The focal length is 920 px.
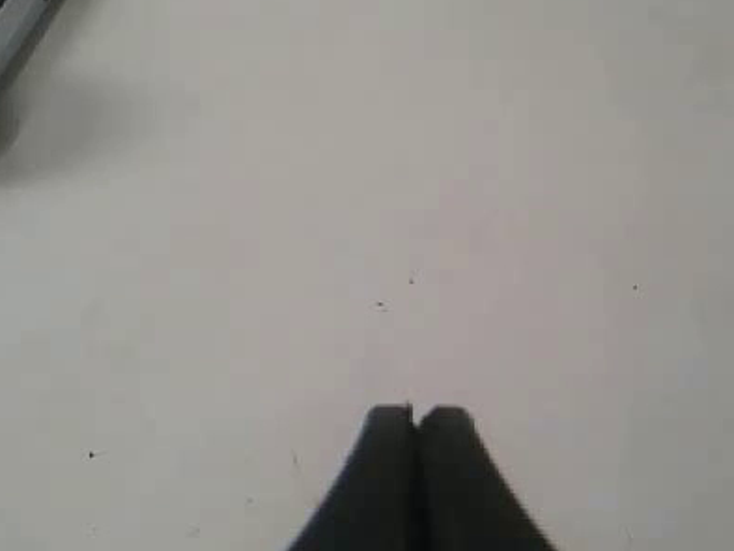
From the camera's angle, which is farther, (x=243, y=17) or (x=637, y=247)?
(x=243, y=17)

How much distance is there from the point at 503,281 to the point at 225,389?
0.338 ft

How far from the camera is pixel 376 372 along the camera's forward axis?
11.73 inches

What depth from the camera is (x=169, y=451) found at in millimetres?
282

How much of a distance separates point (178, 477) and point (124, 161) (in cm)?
17.2

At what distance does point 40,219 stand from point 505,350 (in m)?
0.20

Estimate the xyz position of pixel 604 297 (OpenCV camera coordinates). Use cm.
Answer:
(8.2, 0.8, 31.5)

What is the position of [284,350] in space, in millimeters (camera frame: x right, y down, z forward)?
(-27, 25, 309)

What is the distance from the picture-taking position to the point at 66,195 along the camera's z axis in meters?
0.39

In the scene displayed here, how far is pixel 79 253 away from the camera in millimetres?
356

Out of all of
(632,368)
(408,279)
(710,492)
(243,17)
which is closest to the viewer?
(710,492)

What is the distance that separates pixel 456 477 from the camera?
97 millimetres

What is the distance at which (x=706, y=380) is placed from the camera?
0.28 metres

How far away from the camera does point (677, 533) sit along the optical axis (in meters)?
0.25

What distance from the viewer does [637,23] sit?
457 millimetres

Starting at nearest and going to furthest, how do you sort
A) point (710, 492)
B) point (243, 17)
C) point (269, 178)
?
point (710, 492) < point (269, 178) < point (243, 17)

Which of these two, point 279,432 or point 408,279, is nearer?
point 279,432

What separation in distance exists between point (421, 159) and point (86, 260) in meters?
0.14

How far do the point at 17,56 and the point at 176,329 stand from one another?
229mm

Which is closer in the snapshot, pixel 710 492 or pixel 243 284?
pixel 710 492

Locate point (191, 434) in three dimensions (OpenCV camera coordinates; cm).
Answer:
(-5.3, 4.8, 28.6)

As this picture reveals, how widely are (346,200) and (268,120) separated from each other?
73 mm

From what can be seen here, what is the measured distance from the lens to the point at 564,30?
457 millimetres
